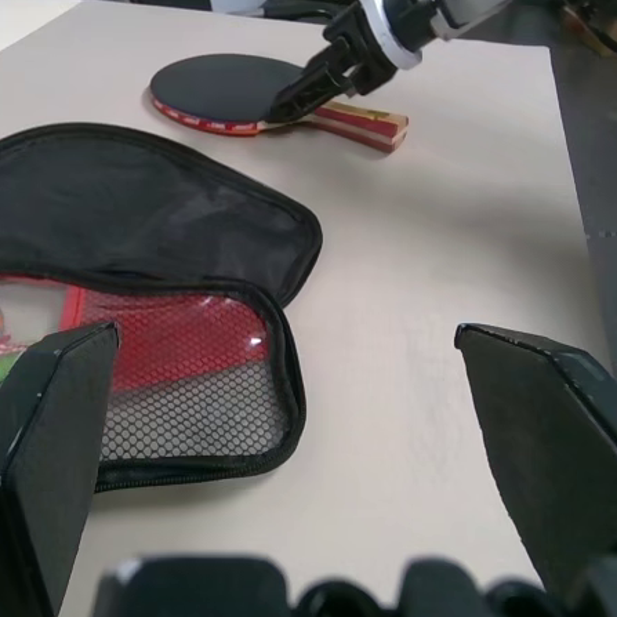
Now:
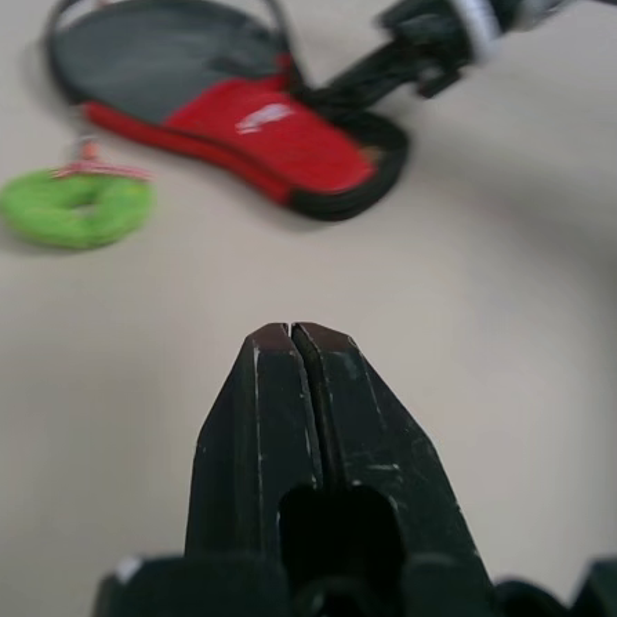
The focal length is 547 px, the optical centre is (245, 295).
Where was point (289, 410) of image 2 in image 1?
on the gripper
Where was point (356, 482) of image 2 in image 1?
on the gripper
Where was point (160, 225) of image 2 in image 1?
hidden
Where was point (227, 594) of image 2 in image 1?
on the gripper
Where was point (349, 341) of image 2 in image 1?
on the gripper
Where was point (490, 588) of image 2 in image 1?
on the gripper
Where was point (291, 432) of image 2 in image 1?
on the gripper
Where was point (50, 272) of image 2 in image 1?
out of view
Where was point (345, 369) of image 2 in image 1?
on the gripper
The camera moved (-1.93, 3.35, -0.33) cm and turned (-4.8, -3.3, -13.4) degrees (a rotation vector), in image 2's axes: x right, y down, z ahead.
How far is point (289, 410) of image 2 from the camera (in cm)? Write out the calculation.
In image 1: it moves with the camera, so can't triangulate
Depth ≈ 6.8 cm
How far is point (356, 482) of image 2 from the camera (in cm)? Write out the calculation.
In image 1: it moves with the camera, so can't triangulate
Depth ≈ 6.0 cm
